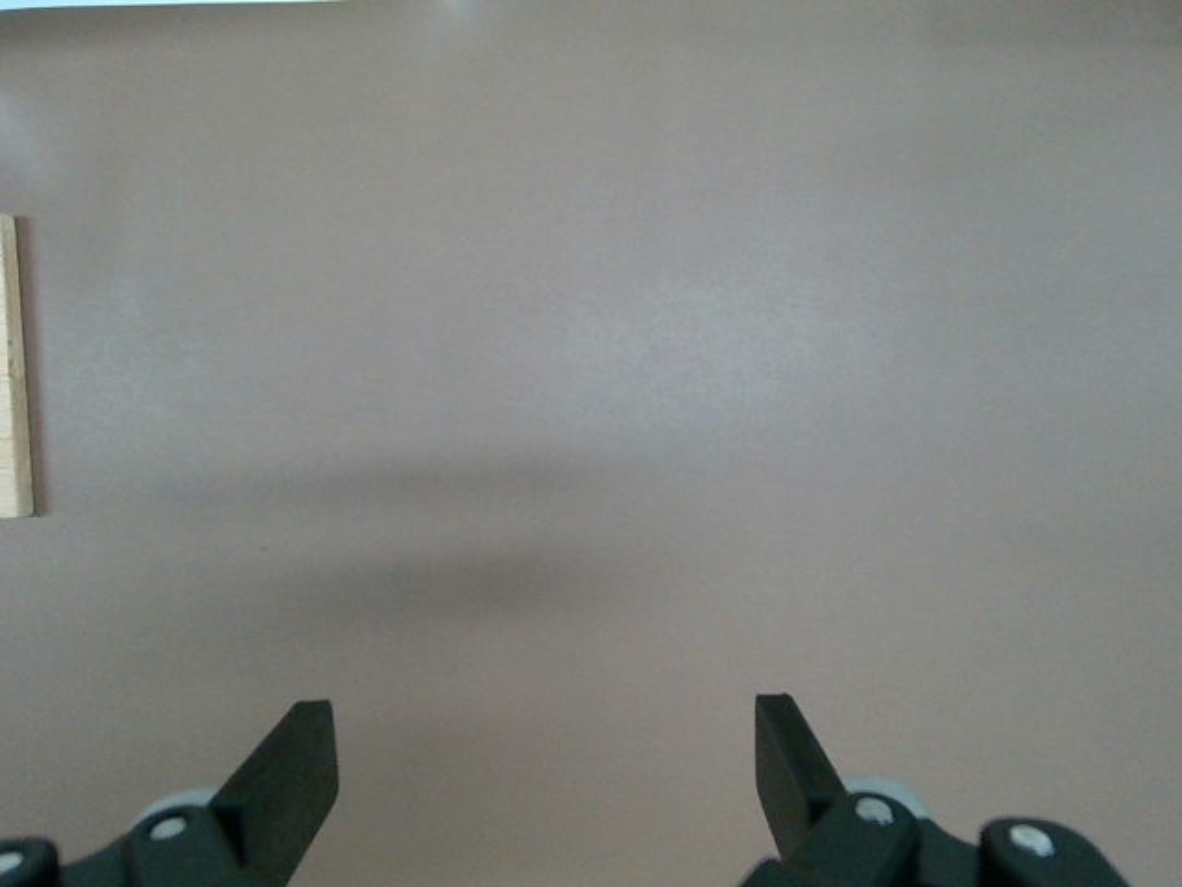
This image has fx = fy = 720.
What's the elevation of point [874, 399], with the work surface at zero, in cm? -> 0.0 cm
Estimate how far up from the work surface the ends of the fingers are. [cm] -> 40.9 cm
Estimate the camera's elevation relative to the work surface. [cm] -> 56.8 cm
